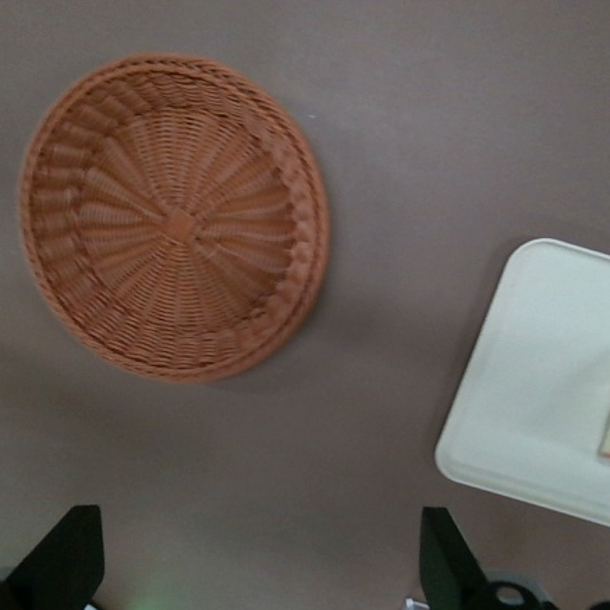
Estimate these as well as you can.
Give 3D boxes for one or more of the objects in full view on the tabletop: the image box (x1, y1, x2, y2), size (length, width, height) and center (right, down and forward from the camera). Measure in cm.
round wicker basket: [19, 54, 329, 382]; [28.3, 28.2, 6.1]; [-12.0, -7.3, 52.1] cm

